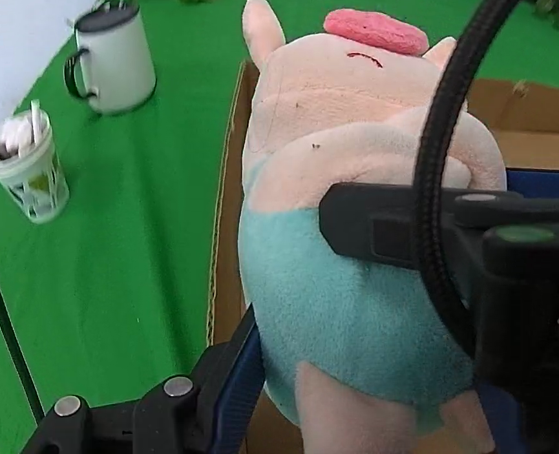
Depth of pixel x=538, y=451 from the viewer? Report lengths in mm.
Around 56 mm.
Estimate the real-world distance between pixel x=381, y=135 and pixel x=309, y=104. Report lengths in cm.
Around 2.8 cm.
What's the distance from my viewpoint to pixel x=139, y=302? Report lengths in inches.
Around 11.1 in.
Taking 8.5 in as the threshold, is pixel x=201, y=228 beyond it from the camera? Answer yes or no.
Yes.
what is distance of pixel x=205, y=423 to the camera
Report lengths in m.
Around 0.076 m.
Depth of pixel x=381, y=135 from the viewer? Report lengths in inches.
Around 3.9 in.
